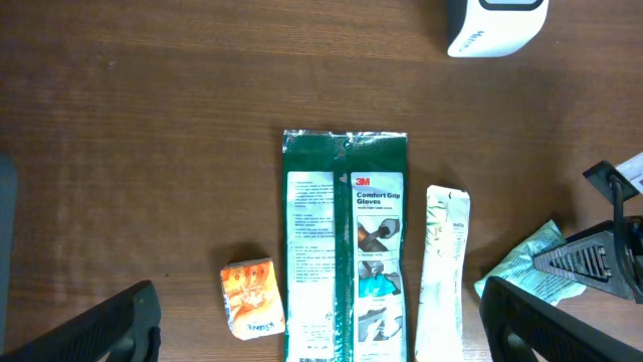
(1) Jaw opening for the small orange packet @ (253, 305)?
[1] 12.3 centimeters
[2] 5.6 centimeters
Solution: [2] 5.6 centimeters
(2) How far is the small orange packet @ (253, 305) from the dark green packet @ (345, 167)?
[1] 8.6 centimeters
[2] 17.3 centimeters
Solution: [2] 17.3 centimeters
